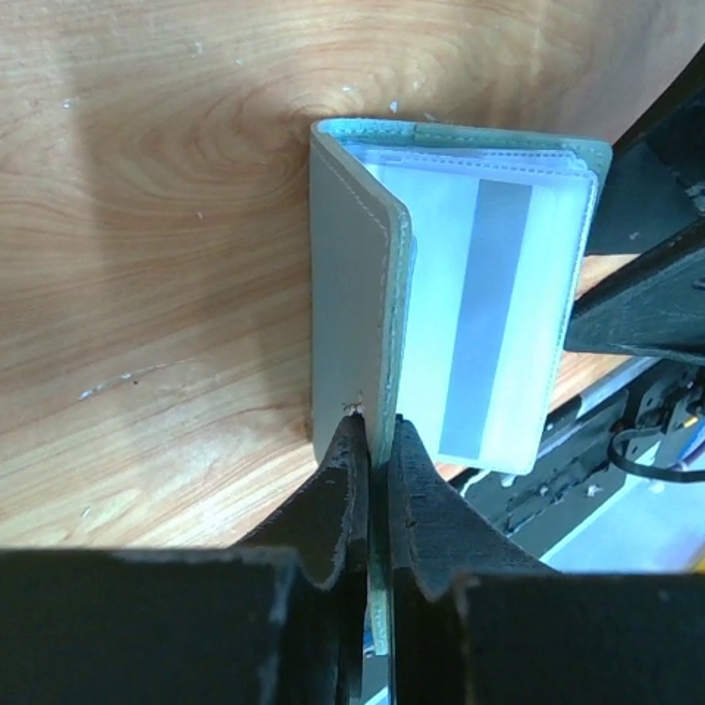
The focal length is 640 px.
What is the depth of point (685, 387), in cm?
41.2
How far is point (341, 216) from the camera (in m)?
0.136
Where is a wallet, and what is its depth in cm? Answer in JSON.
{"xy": [450, 206], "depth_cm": 15.4}
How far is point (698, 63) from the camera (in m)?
0.186
